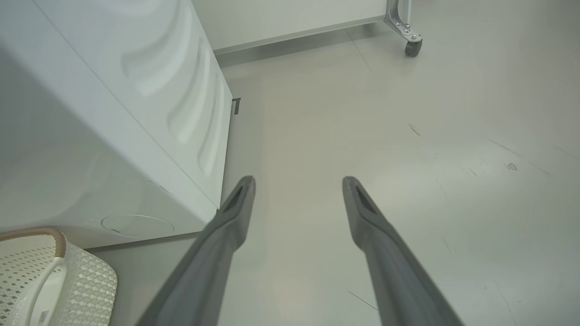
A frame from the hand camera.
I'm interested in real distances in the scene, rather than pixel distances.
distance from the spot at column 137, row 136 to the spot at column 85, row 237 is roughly 11.3 inches
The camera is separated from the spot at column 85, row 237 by 16.1 inches.
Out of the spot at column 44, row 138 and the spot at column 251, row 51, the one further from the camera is the spot at column 251, row 51.
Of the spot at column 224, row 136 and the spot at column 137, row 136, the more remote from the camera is the spot at column 224, row 136.
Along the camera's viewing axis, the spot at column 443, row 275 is 13.7 inches out.
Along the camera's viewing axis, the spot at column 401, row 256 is 2.6 inches out.
